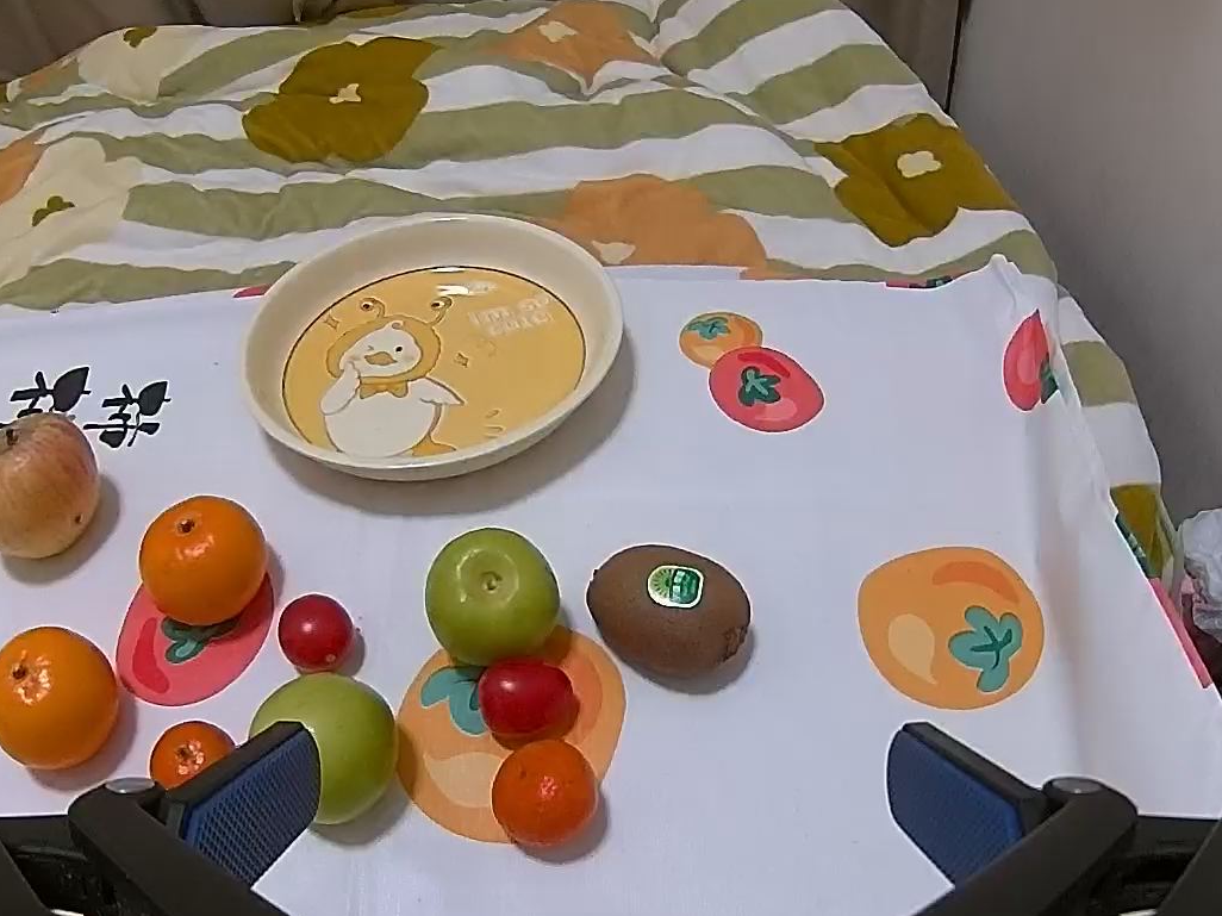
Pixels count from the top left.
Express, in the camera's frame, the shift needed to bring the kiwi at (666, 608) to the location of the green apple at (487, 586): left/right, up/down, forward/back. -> Left 6.7 centimeters / up 0.8 centimeters / back 0.0 centimeters
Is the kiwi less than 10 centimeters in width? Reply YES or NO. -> YES
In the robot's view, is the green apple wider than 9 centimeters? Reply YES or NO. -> NO
